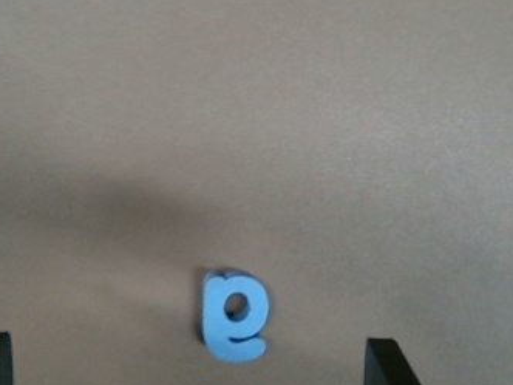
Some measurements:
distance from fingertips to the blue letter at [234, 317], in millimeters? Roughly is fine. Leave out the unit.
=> 64
